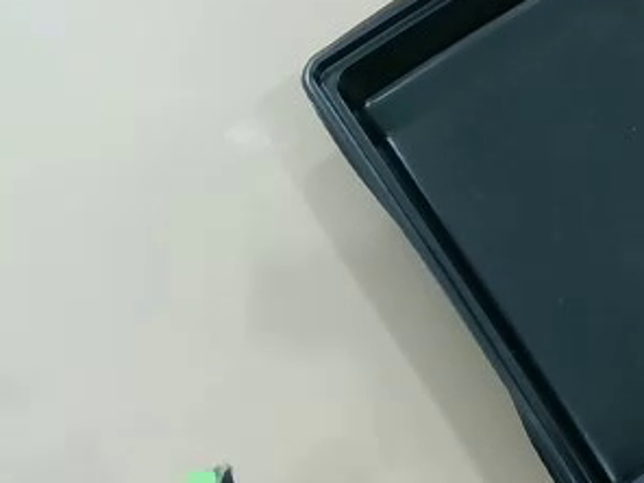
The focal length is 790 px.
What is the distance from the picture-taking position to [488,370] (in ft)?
0.836

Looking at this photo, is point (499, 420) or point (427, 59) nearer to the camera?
point (499, 420)

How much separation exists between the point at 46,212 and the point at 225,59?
3.81 inches

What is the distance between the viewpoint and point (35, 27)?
33.5cm

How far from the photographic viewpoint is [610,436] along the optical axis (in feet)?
0.783

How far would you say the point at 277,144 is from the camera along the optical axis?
29.0 centimetres

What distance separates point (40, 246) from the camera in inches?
12.27

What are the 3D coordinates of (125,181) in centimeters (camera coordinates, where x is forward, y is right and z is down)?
(30.5, -7.9, -2.3)

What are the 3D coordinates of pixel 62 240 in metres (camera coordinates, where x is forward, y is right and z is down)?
(0.309, -0.107, 0.000)

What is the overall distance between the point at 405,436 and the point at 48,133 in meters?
0.193

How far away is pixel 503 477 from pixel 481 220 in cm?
8.7

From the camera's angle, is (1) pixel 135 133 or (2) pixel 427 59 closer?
(2) pixel 427 59

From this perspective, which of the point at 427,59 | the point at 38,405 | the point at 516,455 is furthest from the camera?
the point at 38,405

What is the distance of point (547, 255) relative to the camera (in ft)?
0.836

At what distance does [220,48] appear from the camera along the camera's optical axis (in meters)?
0.305

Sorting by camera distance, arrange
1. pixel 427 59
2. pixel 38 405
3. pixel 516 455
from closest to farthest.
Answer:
pixel 516 455, pixel 427 59, pixel 38 405

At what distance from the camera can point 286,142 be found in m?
0.289

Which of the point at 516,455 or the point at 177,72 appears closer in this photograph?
the point at 516,455

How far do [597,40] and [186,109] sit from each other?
15.8cm

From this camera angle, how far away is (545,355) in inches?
9.80

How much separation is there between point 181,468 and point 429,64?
17.3cm

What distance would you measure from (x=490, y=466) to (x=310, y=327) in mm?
79

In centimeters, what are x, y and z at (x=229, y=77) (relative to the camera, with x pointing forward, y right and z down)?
(30.1, -3.7, -6.4)
